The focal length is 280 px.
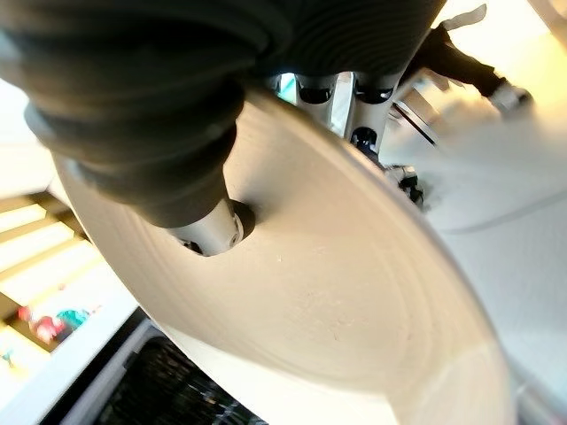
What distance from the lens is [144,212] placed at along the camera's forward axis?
62mm

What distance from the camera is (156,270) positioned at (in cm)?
18.1

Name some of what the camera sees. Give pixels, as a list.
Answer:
- beige plate (337,292)

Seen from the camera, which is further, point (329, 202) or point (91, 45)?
point (329, 202)

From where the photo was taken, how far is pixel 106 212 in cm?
15.6

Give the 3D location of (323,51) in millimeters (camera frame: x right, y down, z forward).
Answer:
(12, -40, 63)

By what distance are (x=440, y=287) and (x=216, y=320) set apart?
0.151 meters

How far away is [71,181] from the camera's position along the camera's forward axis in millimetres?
148

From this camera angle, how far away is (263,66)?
6.1 cm

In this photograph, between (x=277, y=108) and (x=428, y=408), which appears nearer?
(x=277, y=108)

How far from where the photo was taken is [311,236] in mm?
112

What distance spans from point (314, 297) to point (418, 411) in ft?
0.204

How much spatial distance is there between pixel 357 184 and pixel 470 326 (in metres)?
0.053

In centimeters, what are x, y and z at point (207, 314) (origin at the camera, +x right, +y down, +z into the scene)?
(-4.3, 6.0, 19.4)

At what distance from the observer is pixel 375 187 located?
69mm

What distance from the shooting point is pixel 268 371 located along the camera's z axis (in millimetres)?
195

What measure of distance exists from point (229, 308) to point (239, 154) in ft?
0.388

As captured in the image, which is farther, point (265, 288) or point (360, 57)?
point (265, 288)
